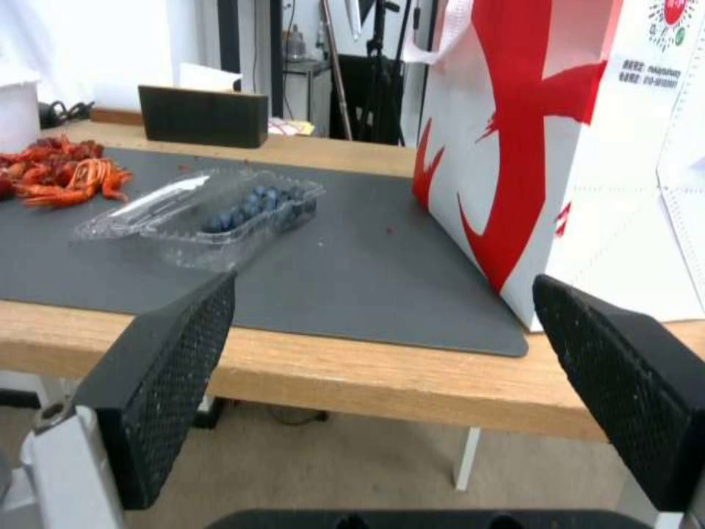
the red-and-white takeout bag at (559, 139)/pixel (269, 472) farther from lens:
pixel (269, 472)
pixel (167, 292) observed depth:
306 millimetres
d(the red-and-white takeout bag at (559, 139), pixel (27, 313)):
414 millimetres
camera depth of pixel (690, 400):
66 millimetres
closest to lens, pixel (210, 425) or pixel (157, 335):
pixel (157, 335)
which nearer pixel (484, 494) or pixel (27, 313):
pixel (27, 313)
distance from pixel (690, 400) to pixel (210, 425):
1300 millimetres
